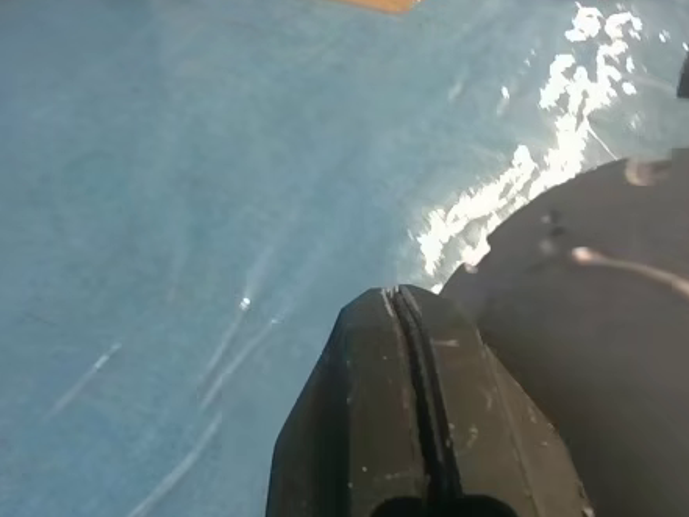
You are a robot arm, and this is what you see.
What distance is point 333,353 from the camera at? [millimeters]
It's 79 millimeters away.
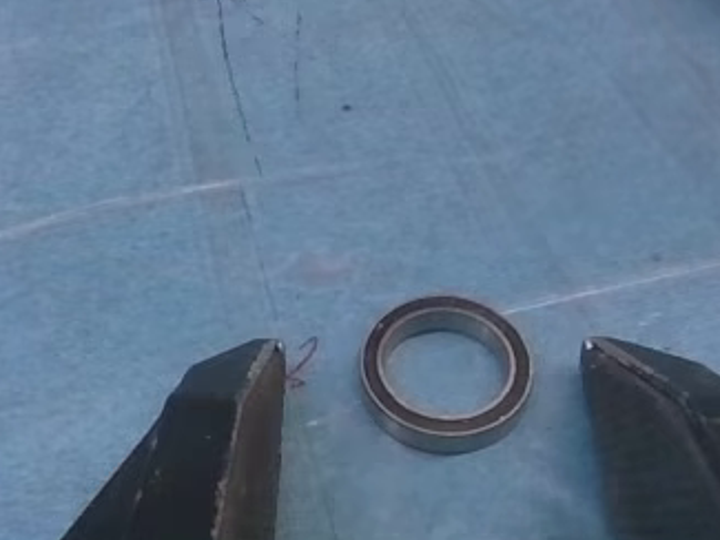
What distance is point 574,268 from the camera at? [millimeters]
It's 121 millimeters away.
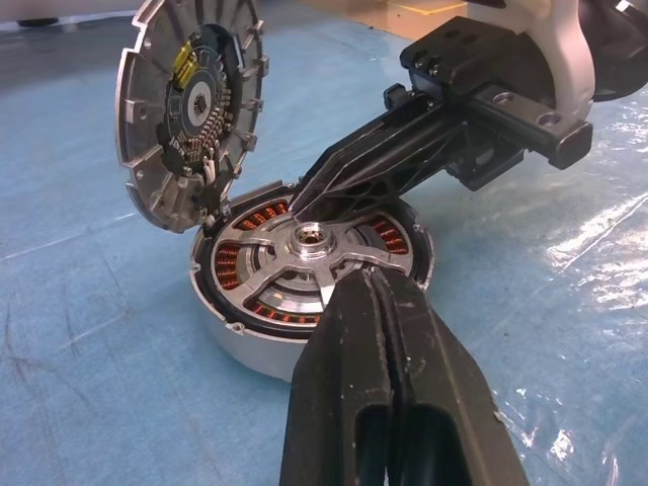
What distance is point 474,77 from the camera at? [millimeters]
It's 138 millimeters away.
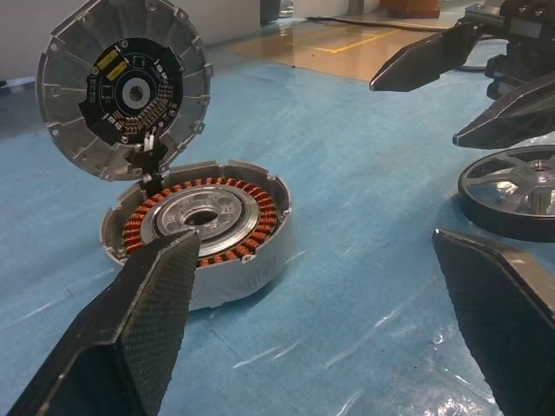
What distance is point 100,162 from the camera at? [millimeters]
It's 170 millimeters away.
